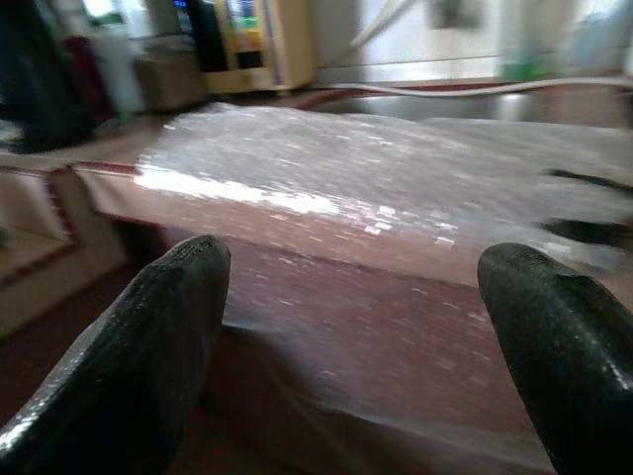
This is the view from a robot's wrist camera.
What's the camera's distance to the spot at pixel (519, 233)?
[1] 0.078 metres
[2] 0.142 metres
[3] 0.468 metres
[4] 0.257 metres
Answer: [4] 0.257 metres
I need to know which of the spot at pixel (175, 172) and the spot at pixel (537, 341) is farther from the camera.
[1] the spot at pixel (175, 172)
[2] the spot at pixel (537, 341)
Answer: [1] the spot at pixel (175, 172)
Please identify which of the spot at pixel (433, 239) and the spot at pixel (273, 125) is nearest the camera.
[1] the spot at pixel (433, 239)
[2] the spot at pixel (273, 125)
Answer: [1] the spot at pixel (433, 239)
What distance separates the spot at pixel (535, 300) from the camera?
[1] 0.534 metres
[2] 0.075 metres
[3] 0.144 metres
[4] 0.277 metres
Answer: [2] 0.075 metres
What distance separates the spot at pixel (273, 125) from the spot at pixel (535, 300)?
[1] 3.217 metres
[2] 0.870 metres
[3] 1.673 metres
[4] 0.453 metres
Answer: [4] 0.453 metres
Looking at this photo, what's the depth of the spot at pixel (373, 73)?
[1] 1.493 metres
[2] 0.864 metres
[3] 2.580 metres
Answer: [2] 0.864 metres
